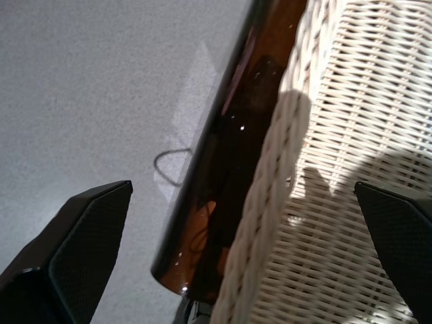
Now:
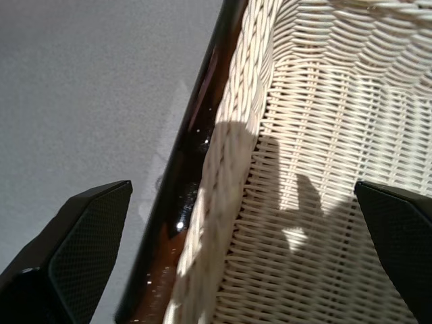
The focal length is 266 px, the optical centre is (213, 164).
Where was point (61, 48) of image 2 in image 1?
[74, 1]
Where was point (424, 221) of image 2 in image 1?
on the gripper
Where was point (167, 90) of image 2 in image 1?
[186, 51]
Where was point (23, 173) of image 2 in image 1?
[34, 134]
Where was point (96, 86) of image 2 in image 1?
[110, 44]
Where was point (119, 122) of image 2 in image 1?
[135, 84]
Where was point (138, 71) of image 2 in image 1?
[156, 30]
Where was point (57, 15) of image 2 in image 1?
out of view
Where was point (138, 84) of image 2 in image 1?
[155, 43]
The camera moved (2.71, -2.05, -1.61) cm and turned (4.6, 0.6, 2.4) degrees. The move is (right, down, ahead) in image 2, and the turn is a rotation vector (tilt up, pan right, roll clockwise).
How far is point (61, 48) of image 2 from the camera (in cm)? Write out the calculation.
Match in image 1: (74, 1)
Lens distortion: small
With the camera's turn undone = (74, 1) rotated by (-4.6, -0.6, -2.4) degrees = (71, 34)
Shift in y = 34 - 48 = -14 px
Pixels from centre = 34 - 164 = -130 px
Depth = (focal length · move down - pixels from centre · move ahead) / shift = (266 · (-2.05) - (-130) · (-1.61)) / (-14) = (-545.3 - 209.3) / (-14) = -754.6 / (-14) = 53.9 cm
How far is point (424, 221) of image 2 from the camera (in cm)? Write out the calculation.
Match in image 1: it moves with the camera, so can't triangulate
Depth ≈ 7.1 cm
